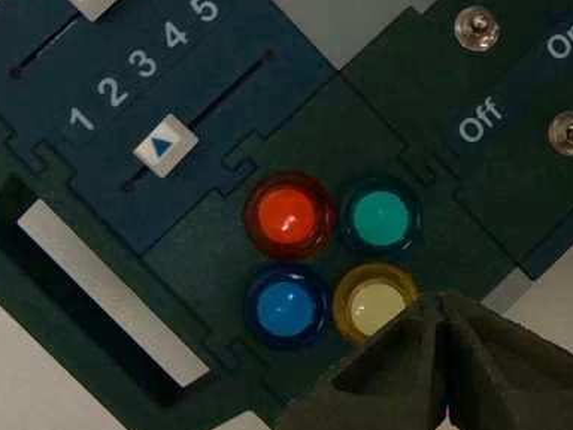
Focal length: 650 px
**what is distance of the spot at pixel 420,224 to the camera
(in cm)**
23.9

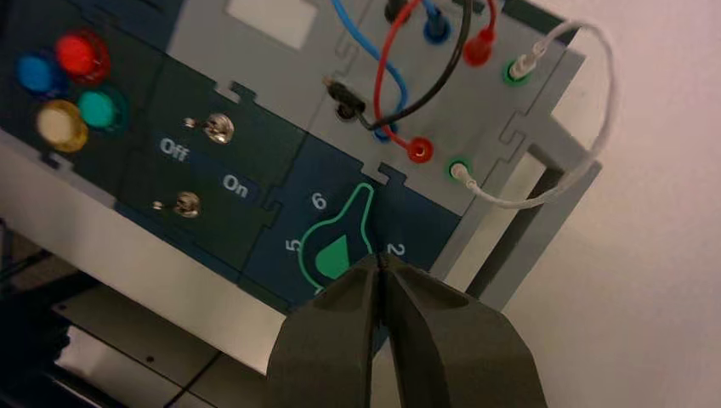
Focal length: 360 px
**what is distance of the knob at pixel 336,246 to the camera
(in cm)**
19.3

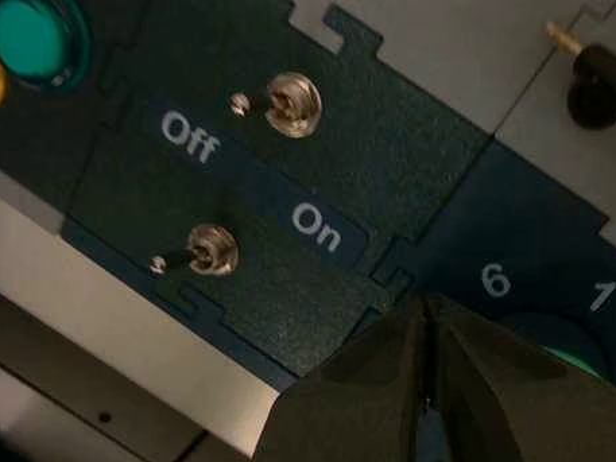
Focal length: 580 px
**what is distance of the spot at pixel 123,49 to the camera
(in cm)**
17.2

